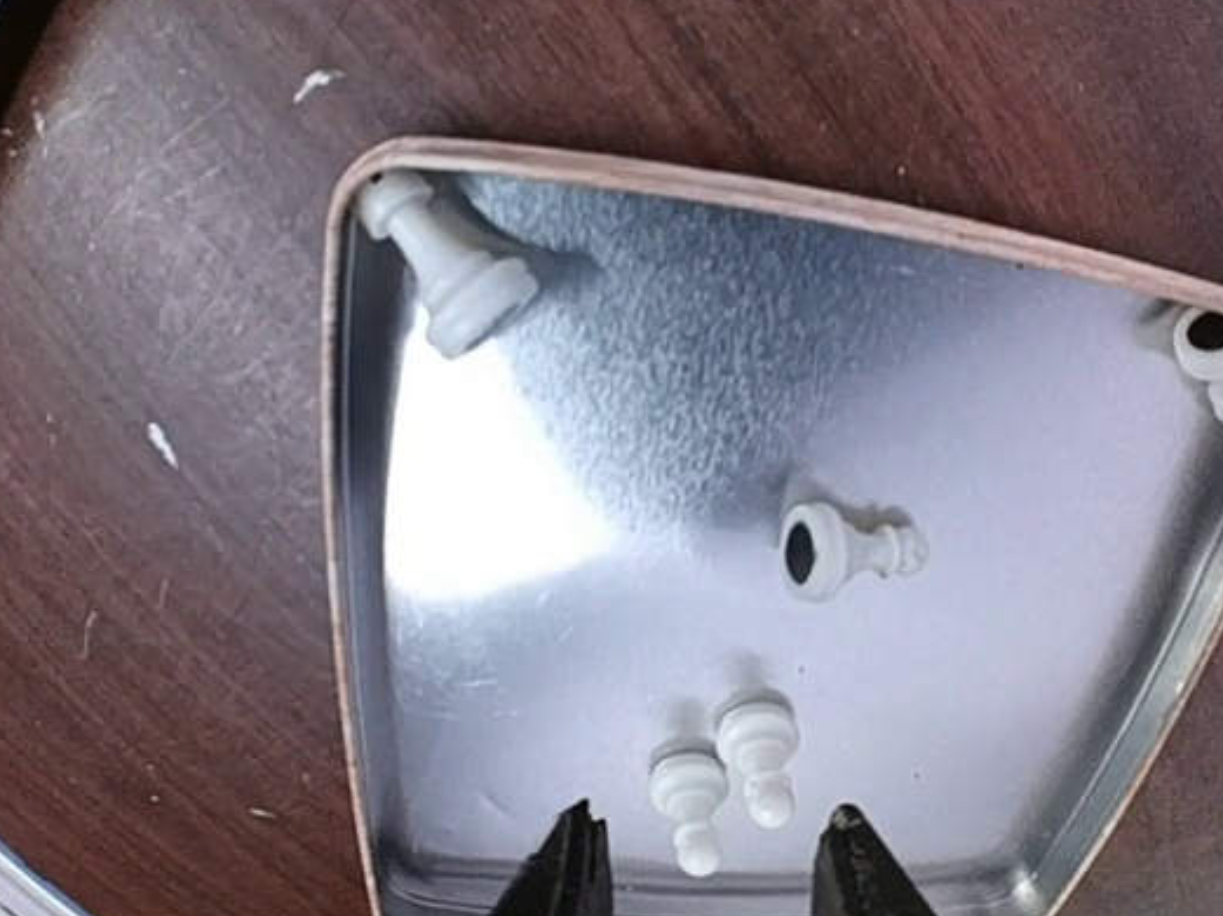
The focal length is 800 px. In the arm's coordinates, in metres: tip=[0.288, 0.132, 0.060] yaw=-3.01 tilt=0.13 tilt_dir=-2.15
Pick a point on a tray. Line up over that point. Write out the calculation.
Tray: at (557, 501)
Going straight down, the gripper lands at: (684, 635)
Gap right in the picture: about -0.021 m
Gap up in the picture: about 0.028 m
Picture right, in the arm's axes = (cos(yaw), sin(yaw)) = (cos(-3.01), sin(-3.01)) = (-0.991, -0.131)
Picture up, in the arm's axes = (-sin(yaw), cos(yaw)) = (0.131, -0.991)
Move = gap right * picture right + gap up * picture up = -0.021 * (-0.991, -0.131) + 0.028 * (0.131, -0.991) = (0.024, -0.025) m
Goal = tip + move = (0.288, 0.132) + (0.024, -0.025) = (0.312, 0.107) m
Length of the move = sqrt(0.024^2 + (-0.025)^2) = 0.035 m
Lined up to begin with (within 0.02 m)? 0.035 >= 0.02, so no
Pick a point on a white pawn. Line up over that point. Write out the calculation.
White pawn: at (757, 736)
Going straight down, the gripper lands at: (684, 635)
Gap right in the picture: about 0.012 m
Gap up in the picture: about -0.021 m
Picture right, in the arm's axes = (cos(yaw), sin(yaw)) = (cos(-3.01), sin(-3.01)) = (-0.991, -0.131)
Picture up, in the arm's axes = (-sin(yaw), cos(yaw)) = (0.131, -0.991)
Move = gap right * picture right + gap up * picture up = 0.012 * (-0.991, -0.131) + (-0.021) * (0.131, -0.991) = (-0.015, 0.019) m
Goal = tip + move = (0.288, 0.132) + (-0.015, 0.019) = (0.273, 0.151) m
Length of the move = sqrt((-0.015)^2 + 0.019^2) = 0.024 m
Lined up to begin with (within 0.02 m)? 0.024 >= 0.02, so no
